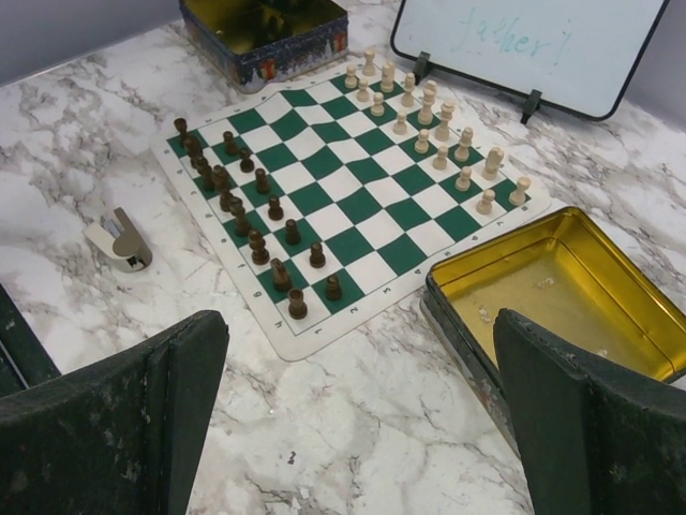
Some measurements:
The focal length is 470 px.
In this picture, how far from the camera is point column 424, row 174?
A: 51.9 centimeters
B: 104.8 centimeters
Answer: A
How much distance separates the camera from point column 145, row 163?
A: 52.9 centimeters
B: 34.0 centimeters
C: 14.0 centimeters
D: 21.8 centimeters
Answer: A
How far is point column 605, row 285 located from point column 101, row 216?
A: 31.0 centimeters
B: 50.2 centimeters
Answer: B
